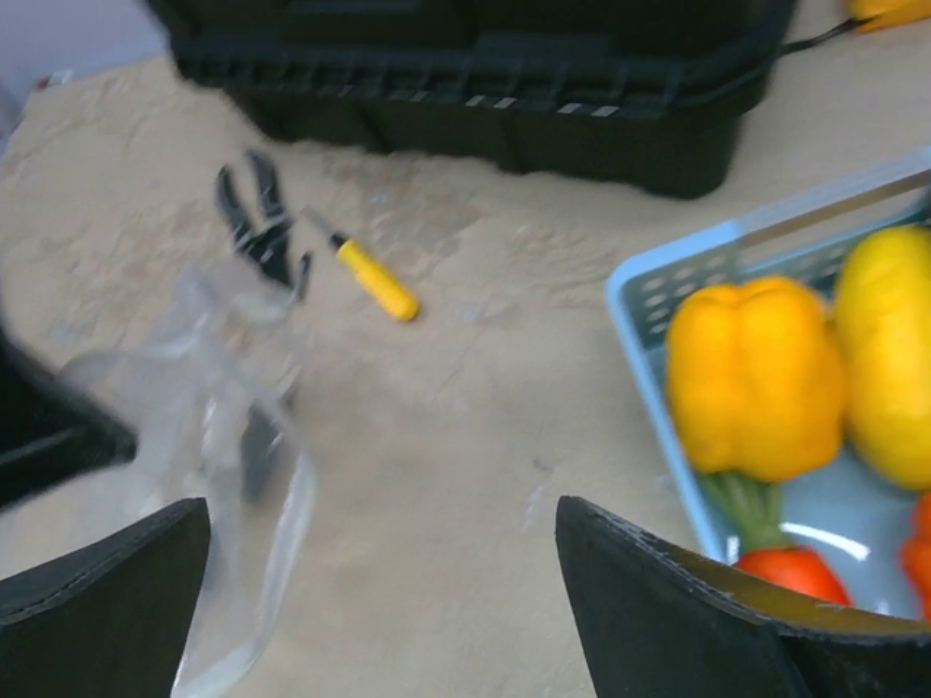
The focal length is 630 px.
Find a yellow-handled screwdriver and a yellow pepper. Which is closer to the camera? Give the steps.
Yellow-handled screwdriver: pixel (389, 291), depth: about 43.7 cm
Yellow pepper: pixel (752, 356), depth: about 25.7 cm
Depths: 25.7 < 43.7
Answer: yellow pepper
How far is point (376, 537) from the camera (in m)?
0.392
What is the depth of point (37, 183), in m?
0.709
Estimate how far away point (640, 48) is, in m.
0.292
